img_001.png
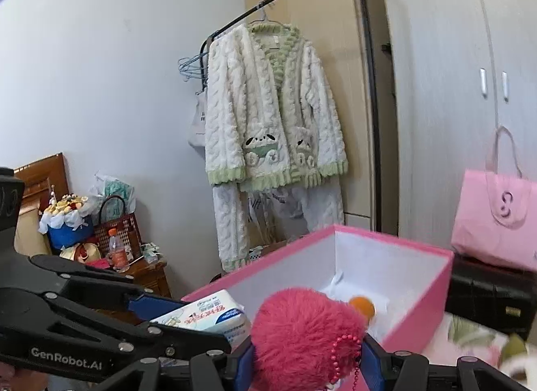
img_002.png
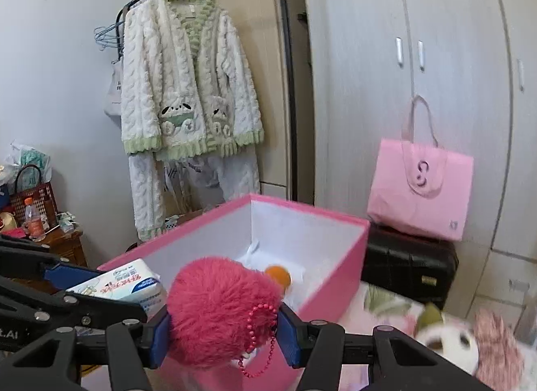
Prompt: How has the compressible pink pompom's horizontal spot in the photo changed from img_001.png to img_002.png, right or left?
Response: left

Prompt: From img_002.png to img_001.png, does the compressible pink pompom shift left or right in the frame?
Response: right

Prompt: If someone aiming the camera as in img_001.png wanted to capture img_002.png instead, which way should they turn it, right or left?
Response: right

